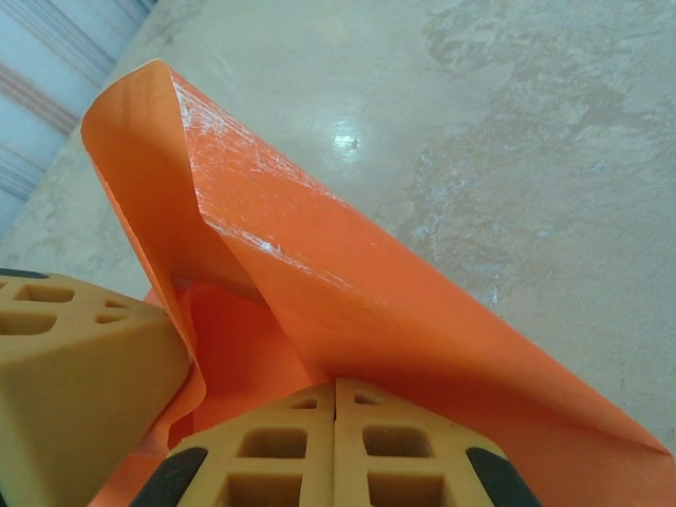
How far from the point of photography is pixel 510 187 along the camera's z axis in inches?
10.33

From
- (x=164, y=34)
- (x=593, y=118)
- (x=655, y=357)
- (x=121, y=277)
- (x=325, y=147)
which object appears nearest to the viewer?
(x=655, y=357)

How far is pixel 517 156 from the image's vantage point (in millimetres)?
269

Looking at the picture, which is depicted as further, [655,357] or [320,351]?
[655,357]

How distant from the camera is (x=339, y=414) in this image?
0.245 feet

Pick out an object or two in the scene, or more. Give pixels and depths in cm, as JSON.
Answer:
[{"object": "paper", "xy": [350, 285], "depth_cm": 7.1}]

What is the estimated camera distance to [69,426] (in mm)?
69

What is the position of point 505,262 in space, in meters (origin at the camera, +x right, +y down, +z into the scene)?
(0.100, 0.007, 0.245)

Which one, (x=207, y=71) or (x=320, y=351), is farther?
(x=207, y=71)

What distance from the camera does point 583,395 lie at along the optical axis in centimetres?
8.5

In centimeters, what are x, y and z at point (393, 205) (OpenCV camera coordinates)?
(4.1, -3.2, 29.3)

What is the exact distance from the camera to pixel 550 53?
0.291m

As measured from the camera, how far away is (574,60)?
0.921 feet

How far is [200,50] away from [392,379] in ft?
1.711

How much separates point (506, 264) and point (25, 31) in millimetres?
626

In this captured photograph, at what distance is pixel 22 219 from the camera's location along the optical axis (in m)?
0.508

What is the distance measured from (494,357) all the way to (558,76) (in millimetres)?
275

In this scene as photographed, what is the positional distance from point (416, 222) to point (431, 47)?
0.163m
